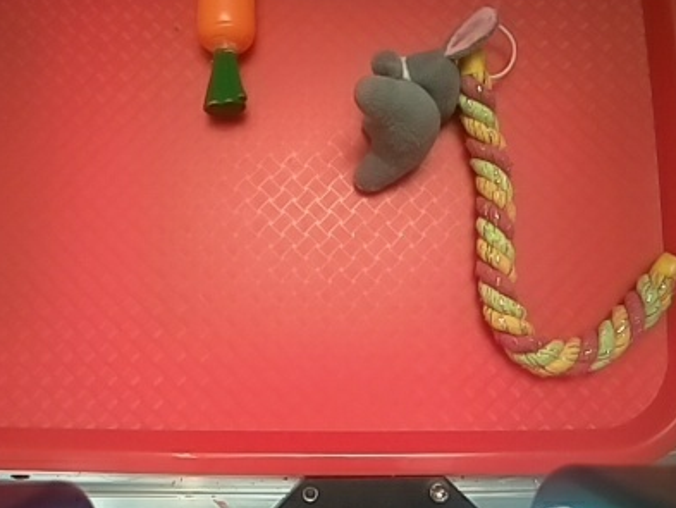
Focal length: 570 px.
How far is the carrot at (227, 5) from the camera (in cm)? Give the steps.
True size ≈ 2.8 cm
Edge pixels: (198, 5), (253, 5)
Apparent size = 253 - 198 = 55 px
Depth = focal length · true size / apparent size = 570 · 2.8 / 55 = 29.0 cm
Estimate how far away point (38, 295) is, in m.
0.288
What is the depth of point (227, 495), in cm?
28.5
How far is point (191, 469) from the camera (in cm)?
26.8
